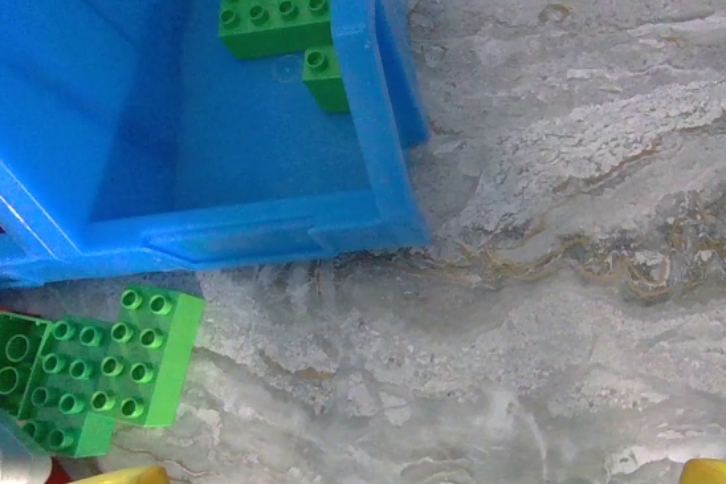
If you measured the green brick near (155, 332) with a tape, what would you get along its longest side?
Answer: 61 millimeters
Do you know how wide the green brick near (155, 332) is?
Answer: 36 millimeters
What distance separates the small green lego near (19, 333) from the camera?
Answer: 257 millimeters
